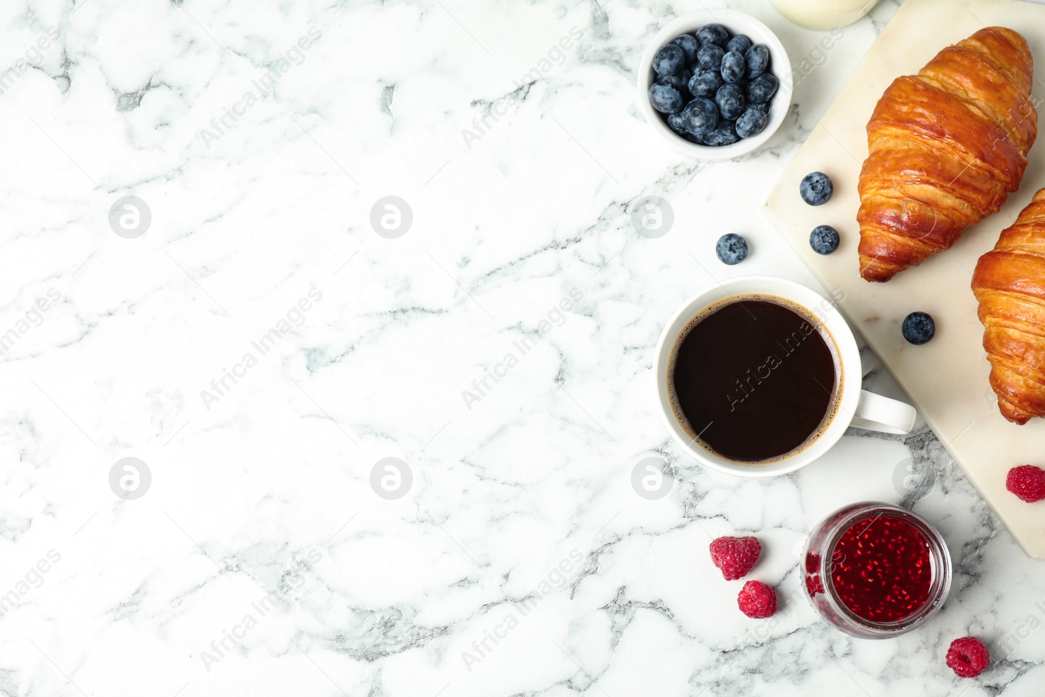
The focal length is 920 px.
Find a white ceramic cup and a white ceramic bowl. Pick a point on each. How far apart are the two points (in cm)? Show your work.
White ceramic cup: at (846, 370), depth ≈ 39.0 cm
White ceramic bowl: at (735, 27), depth ≈ 42.3 cm
Offset in the image plane ≈ 16.2 cm
Depth offset = 42.3 − 39.0 = 3.3 cm
Total distance = √(offset in the image plane² + depth offset²) = √(16.2² + 3.3²) = 16.5 cm
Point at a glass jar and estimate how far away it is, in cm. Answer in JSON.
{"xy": [876, 569], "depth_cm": 40.6}
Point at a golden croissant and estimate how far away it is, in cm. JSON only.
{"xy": [945, 149], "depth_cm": 38.7}
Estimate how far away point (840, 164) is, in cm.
42.7
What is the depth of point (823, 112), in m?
0.435
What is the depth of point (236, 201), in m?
0.460
